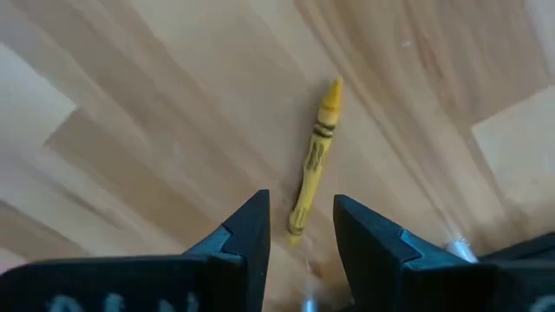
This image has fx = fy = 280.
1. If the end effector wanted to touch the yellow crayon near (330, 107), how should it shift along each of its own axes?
Right 0.3 inches / up 1.3 inches / forward 0.7 inches
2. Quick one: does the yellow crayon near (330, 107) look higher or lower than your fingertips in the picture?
Higher
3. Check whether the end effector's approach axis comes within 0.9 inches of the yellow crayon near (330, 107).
No
